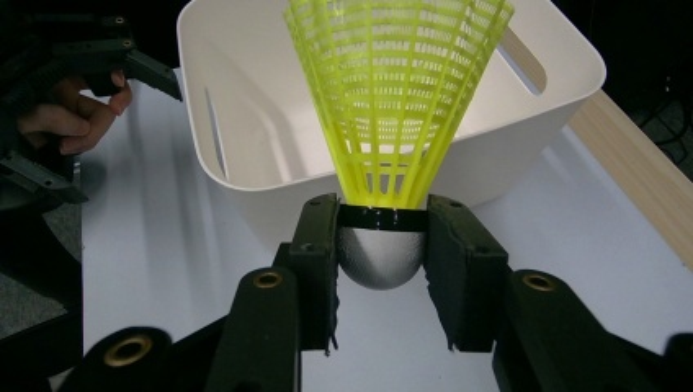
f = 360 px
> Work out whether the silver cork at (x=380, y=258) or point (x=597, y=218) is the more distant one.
Point (x=597, y=218)
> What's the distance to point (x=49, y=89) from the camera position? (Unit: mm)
About 244 millimetres
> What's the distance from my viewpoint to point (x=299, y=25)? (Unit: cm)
About 8.7 centimetres
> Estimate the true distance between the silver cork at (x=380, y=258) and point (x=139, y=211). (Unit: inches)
About 12.8 inches
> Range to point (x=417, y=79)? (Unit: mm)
About 83 millimetres
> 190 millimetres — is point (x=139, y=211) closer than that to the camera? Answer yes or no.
No
